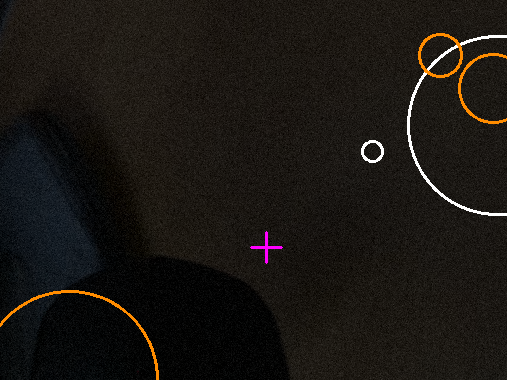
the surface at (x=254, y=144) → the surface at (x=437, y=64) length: 58 millimetres.
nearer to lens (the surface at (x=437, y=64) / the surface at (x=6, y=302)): The surface at (x=437, y=64).
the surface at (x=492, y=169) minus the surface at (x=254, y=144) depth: -30 millimetres.
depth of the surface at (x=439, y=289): 133 millimetres.
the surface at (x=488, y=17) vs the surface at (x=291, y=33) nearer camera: The surface at (x=488, y=17).
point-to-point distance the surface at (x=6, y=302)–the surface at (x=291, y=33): 178 millimetres.
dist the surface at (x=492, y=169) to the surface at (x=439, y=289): 33 millimetres.
